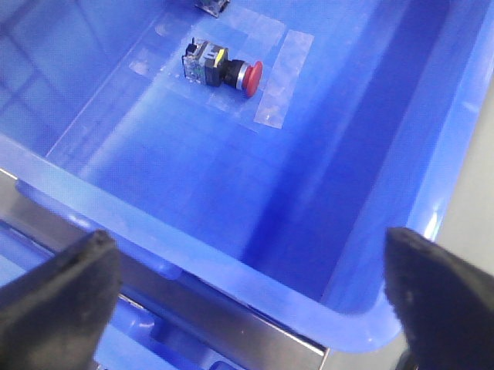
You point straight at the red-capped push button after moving 12 millimetres to the right and 28 millimetres up.
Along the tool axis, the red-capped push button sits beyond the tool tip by 307 millimetres.
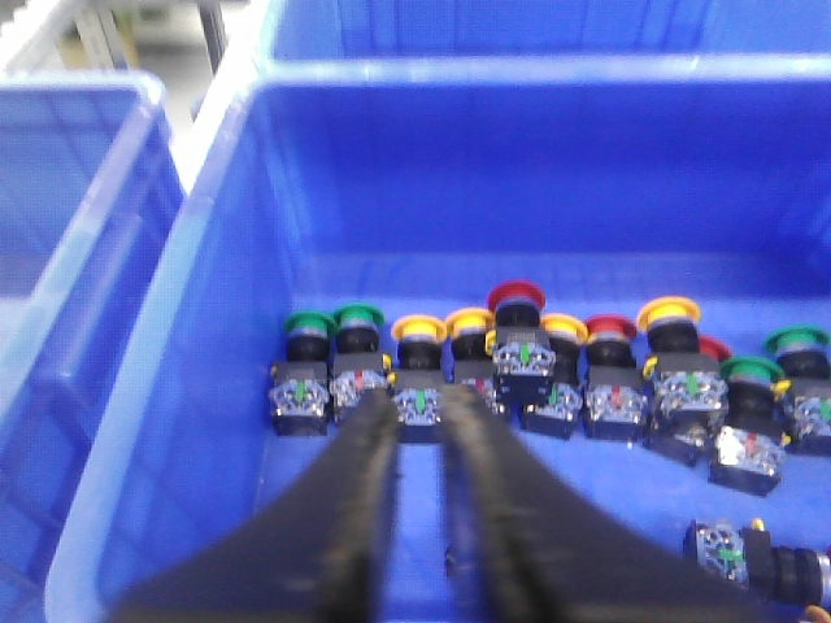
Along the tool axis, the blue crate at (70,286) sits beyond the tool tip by 170 millimetres.
